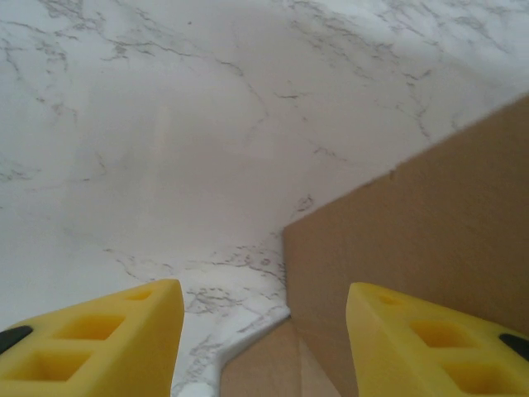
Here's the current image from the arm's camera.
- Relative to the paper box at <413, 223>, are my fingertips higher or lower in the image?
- lower
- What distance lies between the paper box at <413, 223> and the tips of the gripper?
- 48 mm
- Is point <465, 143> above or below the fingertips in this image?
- above
